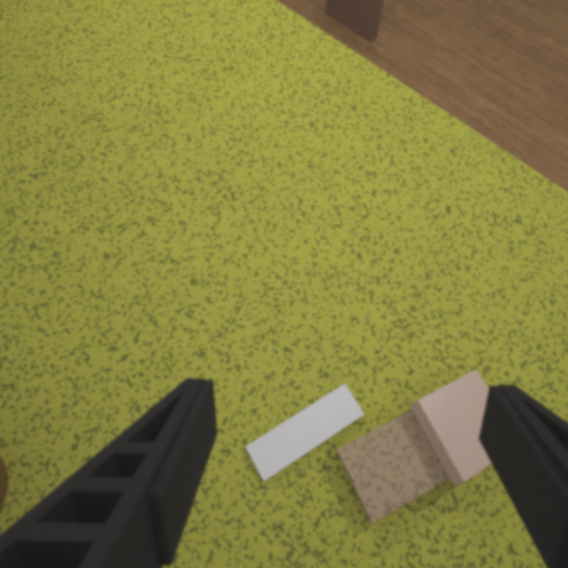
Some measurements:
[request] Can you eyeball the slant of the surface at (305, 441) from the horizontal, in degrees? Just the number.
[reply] 0
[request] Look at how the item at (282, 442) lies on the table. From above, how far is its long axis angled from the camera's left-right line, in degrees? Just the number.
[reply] 30
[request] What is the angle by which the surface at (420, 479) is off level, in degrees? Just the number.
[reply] 0
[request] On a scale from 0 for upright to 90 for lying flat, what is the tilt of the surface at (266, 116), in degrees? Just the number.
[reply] 90
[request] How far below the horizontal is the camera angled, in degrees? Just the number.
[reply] 66
